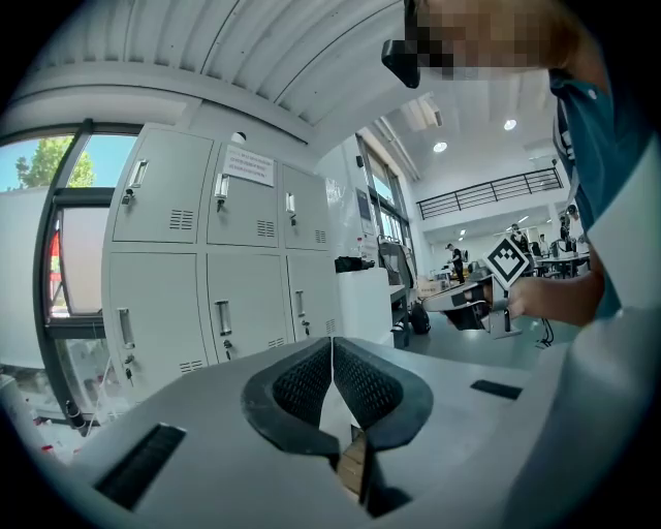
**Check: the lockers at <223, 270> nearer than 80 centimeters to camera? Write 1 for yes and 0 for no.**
1

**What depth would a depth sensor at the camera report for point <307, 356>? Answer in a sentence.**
The estimated depth of point <307, 356> from the camera is 8.1 centimeters.

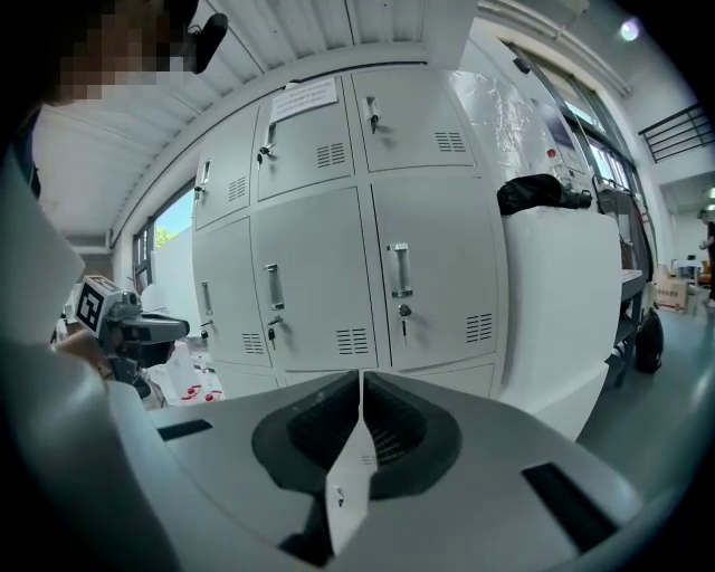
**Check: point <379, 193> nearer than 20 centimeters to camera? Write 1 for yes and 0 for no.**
0

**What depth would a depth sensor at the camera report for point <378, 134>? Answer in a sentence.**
The estimated depth of point <378, 134> from the camera is 33.7 centimeters.

